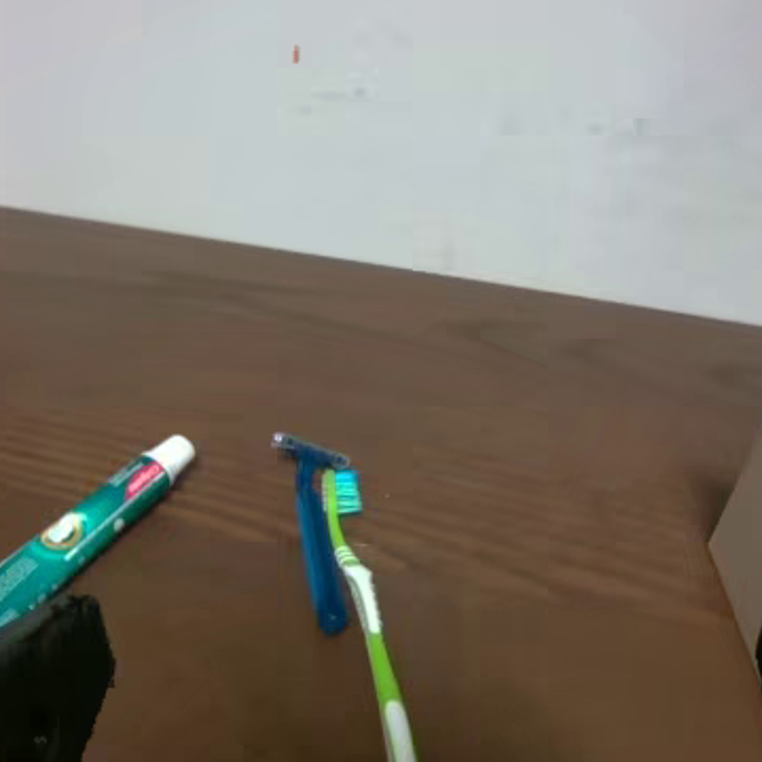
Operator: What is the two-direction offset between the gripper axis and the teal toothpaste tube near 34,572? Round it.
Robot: 16 centimetres to the left, then 12 centimetres down
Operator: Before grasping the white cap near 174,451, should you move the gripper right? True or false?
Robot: False
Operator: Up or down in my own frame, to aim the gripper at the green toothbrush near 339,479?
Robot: Down
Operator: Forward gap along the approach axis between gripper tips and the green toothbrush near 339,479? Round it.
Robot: 23 centimetres
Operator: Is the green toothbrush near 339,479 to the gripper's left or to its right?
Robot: Left
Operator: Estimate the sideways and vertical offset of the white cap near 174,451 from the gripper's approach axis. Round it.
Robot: 12 centimetres to the left, then 11 centimetres down
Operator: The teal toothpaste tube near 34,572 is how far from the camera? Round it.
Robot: 28 centimetres
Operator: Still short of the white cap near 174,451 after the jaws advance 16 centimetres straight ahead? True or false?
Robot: True
